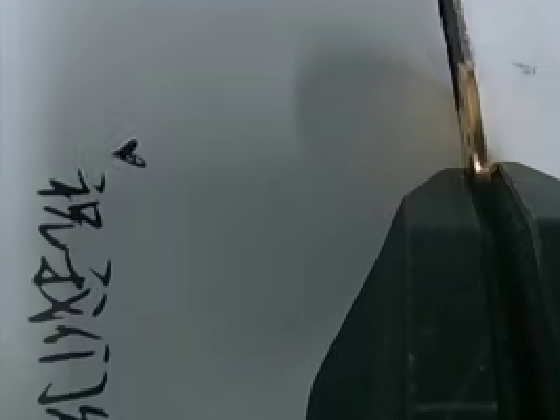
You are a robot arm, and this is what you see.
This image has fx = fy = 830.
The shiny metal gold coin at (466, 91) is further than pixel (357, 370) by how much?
45mm
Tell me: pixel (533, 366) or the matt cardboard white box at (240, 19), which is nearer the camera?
Pixel (533, 366)
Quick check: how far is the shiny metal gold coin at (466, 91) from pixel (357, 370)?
57mm
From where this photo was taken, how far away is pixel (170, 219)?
102mm
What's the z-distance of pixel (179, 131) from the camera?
105mm
